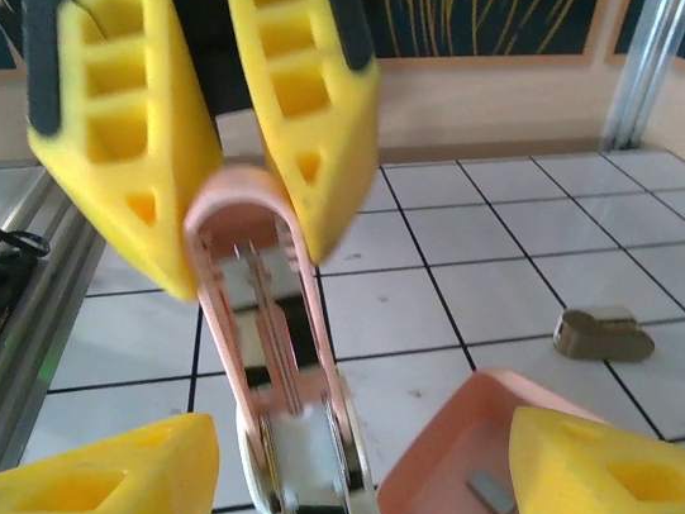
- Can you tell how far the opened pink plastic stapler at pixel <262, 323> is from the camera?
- Roughly 10.6 centimeters.
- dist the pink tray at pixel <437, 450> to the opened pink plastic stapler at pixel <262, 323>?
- 22.3 centimeters
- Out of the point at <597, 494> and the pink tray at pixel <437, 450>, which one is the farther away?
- the pink tray at pixel <437, 450>
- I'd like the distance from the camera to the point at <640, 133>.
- Approximately 71.5 centimeters.
